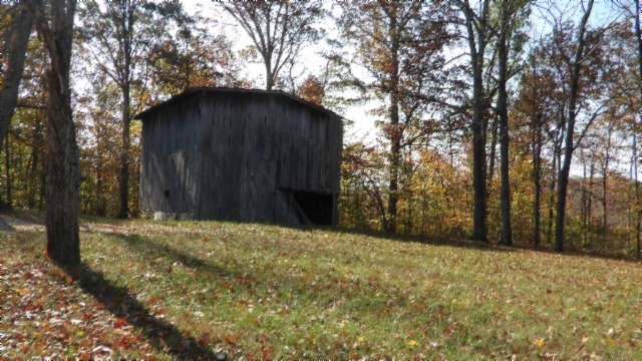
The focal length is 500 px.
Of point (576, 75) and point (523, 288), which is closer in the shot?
point (523, 288)

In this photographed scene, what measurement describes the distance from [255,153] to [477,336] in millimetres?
16719

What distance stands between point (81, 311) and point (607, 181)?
144 ft

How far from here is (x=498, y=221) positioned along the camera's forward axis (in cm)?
3741

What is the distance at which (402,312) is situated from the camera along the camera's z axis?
28.2 feet

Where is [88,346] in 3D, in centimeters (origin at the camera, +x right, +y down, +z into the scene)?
(-284, 203, 610)

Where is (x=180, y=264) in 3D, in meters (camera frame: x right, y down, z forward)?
(-3.03, 1.80, 10.72)

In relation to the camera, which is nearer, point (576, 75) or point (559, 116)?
point (576, 75)

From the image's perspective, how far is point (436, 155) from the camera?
3612cm

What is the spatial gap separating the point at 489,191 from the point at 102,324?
109ft

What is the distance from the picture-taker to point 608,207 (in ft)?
143

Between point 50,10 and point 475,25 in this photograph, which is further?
point 475,25

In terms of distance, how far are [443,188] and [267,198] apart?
743 inches

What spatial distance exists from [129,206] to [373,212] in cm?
2154

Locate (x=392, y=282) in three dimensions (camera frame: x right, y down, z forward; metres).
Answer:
(1.53, 2.17, 10.60)

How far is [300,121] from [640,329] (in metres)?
18.4

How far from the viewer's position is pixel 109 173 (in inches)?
1646

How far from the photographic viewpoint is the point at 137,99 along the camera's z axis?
38875mm

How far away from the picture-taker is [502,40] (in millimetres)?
23656

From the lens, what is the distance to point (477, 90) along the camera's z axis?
80.0 ft

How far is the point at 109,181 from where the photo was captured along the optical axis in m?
43.5

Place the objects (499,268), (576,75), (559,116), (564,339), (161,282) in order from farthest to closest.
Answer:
(559,116), (576,75), (499,268), (161,282), (564,339)

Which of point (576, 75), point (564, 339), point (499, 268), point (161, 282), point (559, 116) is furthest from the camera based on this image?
point (559, 116)
